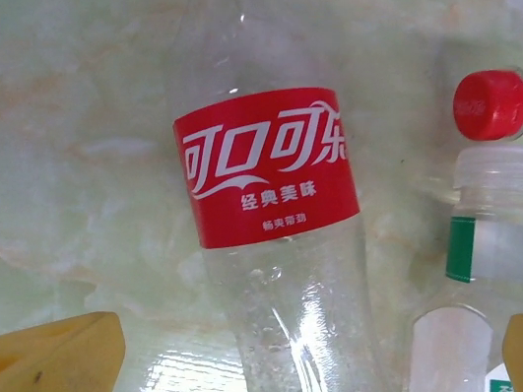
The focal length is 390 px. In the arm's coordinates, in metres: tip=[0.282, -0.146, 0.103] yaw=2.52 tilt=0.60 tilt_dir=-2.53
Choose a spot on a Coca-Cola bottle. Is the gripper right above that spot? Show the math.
Coca-Cola bottle: at (259, 132)
Where the gripper would land: (290, 283)
Offset right in the picture ≈ -0.013 m
Offset up in the picture ≈ 0.049 m
Picture right, in the arm's axes = (cos(yaw), sin(yaw)) = (cos(2.52), sin(2.52)) = (-0.813, 0.582)
Picture up, in the arm's axes = (-sin(yaw), cos(yaw)) = (-0.582, -0.813)
Move = offset right × picture right + offset up × picture up = -0.013 × (-0.813, 0.582) + 0.049 × (-0.582, -0.813) = (-0.018, -0.047) m
Target = tip + move = (0.282, -0.146) + (-0.018, -0.047) = (0.264, -0.193) m
Length of the move = √((-0.018)² + (-0.047)²) = 0.050 m
Lined up (within 0.02 m)? 0.050 ≥ 0.02, so no
